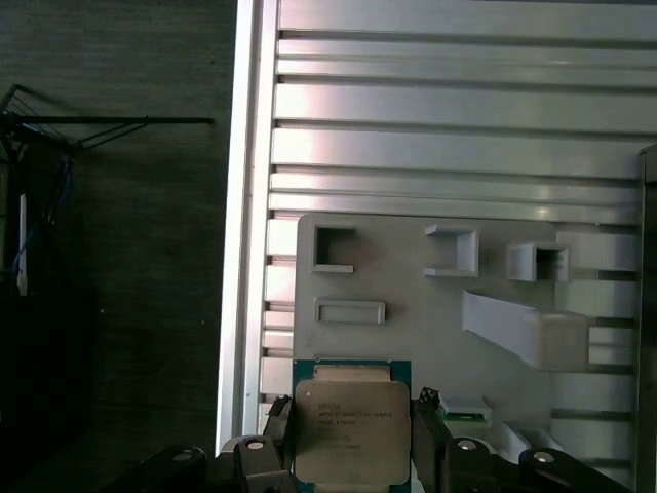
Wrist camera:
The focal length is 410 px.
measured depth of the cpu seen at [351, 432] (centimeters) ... 15.1
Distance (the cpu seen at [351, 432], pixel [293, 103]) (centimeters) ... 28.6
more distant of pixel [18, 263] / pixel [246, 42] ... pixel [18, 263]
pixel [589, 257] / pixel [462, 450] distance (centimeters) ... 30.3
